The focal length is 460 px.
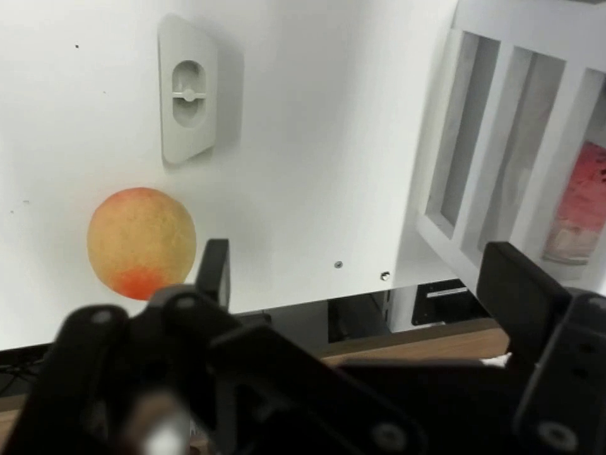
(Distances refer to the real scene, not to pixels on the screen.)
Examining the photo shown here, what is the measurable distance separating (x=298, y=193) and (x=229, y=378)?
28.3cm

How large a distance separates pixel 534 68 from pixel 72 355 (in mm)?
293

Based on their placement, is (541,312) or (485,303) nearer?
(541,312)

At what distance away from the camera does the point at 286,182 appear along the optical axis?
361mm

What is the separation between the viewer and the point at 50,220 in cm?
32.3

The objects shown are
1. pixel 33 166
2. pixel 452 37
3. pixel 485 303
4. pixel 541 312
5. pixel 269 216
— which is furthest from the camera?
pixel 269 216

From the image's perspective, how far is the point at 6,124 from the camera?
11.13 inches

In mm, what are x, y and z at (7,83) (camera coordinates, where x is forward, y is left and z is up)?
(271, 180, 88)

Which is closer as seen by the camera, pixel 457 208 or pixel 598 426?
pixel 598 426

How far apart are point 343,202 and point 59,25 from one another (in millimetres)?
236

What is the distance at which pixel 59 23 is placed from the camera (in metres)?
0.263

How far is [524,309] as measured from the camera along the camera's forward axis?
139 mm

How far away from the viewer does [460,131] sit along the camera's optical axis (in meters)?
0.362

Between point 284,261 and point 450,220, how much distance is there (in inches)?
5.56

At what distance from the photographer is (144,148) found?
12.39 inches

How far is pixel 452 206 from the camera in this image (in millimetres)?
384

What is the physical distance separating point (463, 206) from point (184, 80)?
21.3 cm

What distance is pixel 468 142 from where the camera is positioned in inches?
14.13

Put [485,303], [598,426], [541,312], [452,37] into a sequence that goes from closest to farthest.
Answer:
[598,426] < [541,312] < [485,303] < [452,37]

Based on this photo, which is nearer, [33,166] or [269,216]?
[33,166]

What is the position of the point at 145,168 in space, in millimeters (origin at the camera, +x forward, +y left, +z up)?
(322, 112, 42)

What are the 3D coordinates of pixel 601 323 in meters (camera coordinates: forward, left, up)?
(0.112, -0.068, -0.022)

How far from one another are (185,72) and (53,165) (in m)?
0.111
